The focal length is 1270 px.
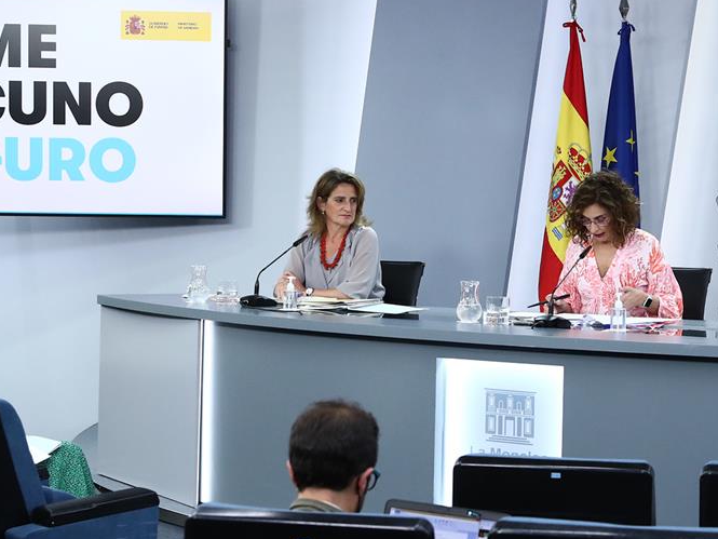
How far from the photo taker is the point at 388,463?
4.71 m

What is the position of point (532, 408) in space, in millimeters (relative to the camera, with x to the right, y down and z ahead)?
(609, 488, 4446)

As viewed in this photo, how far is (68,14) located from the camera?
7.49m

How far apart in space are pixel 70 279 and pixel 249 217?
4.01 feet

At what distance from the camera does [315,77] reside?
7.74 metres

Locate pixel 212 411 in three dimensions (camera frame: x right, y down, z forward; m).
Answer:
(-0.60, 0.58, 5.28)

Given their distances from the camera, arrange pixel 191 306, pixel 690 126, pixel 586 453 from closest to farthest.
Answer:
pixel 586 453 → pixel 191 306 → pixel 690 126

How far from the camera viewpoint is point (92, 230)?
802cm

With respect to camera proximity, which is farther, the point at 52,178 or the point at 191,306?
the point at 52,178

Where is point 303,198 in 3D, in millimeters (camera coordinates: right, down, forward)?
(-330, -429, 7699)

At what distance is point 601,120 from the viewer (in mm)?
7129

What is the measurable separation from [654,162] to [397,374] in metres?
2.94

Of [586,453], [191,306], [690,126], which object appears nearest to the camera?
[586,453]

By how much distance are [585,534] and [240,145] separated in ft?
19.9

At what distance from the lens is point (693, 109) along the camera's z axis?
700cm

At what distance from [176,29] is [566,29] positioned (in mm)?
2260

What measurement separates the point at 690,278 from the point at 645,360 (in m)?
1.38

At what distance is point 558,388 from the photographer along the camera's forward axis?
4379mm

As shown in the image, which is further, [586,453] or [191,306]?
[191,306]

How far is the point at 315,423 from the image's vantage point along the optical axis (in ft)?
7.70

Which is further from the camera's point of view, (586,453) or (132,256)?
(132,256)

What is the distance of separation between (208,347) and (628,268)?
174 centimetres

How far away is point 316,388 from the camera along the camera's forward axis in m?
4.87
